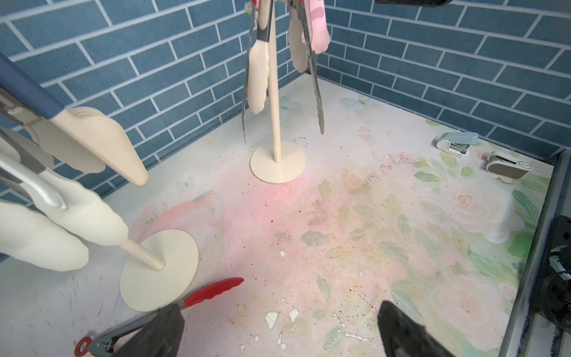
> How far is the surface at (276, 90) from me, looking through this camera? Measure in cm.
34.2 cm
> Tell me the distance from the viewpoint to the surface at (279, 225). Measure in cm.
40.1 cm
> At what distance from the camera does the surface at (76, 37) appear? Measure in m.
0.347 m
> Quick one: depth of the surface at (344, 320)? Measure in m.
0.303 m
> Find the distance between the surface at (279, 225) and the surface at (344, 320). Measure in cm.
18.2 cm
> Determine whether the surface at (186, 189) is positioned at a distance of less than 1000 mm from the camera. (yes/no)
Yes
